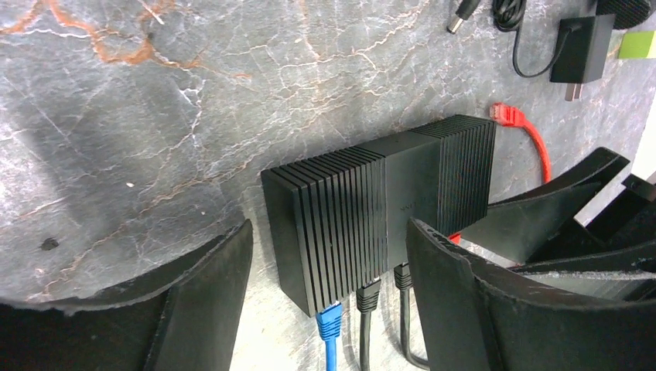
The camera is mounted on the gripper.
Query: Is the black plug at x=584, y=32 lost if only the right half of the frame is kept?
Result: No
Query: Which half of the picture would contain the black plug at x=584, y=32, left or right, after a flip that keeps the left and right edges where they are?
Result: Right
Query: Rotate this image 180 degrees: would the black plug at x=584, y=32 then appear lower than the red plug at x=507, y=115?
Result: Yes
Query: After a pan to centre the red plug at x=507, y=115 that stops halfway, on which side of centre does the red plug at x=507, y=115 remain, right or left?
Result: Right
